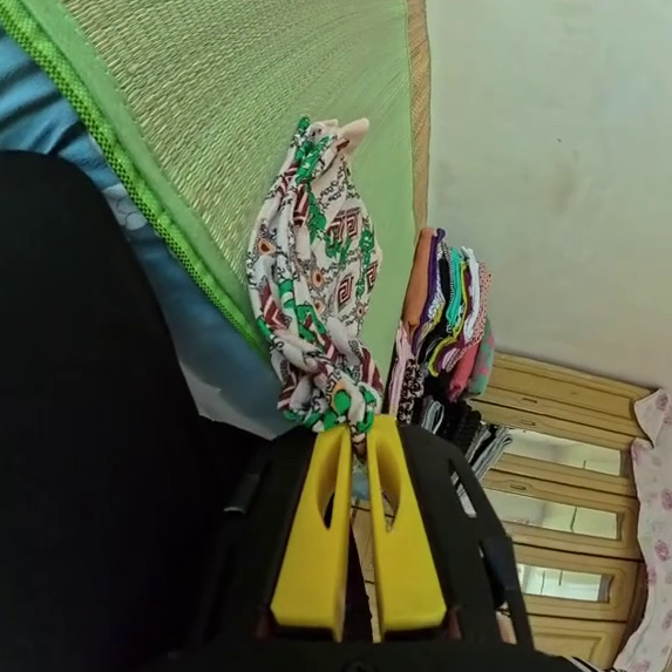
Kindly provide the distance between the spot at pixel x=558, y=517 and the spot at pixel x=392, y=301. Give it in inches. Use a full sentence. The distance of the spot at pixel x=558, y=517 from the spot at pixel x=392, y=301 is about 77.0 inches.
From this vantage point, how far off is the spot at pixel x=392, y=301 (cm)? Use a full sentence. From where the picture was taken, the spot at pixel x=392, y=301 is about 123.8 centimetres away.
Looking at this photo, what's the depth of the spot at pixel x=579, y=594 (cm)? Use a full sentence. The spot at pixel x=579, y=594 has a depth from the camera of 138.4 centimetres.
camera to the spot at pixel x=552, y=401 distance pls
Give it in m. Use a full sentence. The depth of the spot at pixel x=552, y=401 is 2.133 metres.
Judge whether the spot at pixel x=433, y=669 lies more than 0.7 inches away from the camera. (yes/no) Yes
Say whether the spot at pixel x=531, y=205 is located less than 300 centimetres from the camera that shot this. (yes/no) Yes
